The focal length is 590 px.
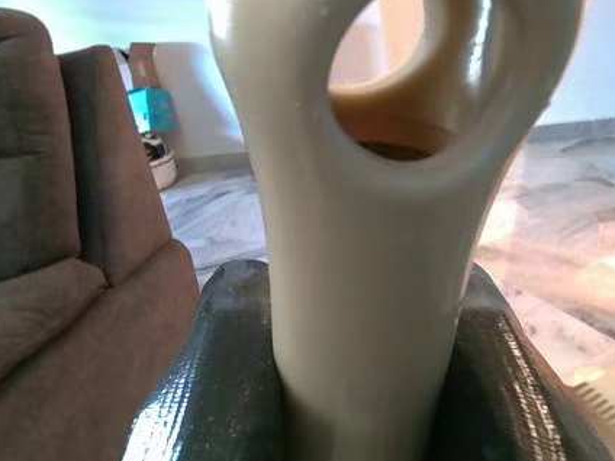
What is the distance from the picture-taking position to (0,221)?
0.852m

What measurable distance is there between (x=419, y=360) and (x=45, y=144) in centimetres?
91.0

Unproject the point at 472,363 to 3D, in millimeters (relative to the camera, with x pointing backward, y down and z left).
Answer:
(-67, 15, -19)

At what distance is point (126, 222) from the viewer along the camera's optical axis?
0.979 meters

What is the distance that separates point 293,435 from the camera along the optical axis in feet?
0.230

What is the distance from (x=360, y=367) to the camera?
61 millimetres

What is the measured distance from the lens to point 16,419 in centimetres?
80.3

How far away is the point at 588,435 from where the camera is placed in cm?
6.2

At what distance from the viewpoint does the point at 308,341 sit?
6.1 cm

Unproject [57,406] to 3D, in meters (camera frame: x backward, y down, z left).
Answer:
(-0.841, 0.254, 0.360)

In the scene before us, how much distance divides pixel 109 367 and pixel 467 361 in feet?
3.058

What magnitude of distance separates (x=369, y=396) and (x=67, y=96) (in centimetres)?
96.5

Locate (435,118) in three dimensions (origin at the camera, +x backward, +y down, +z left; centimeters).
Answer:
(-6.4, -1.2, -1.4)

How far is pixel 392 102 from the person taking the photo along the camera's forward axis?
0.066 m

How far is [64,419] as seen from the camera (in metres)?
0.851
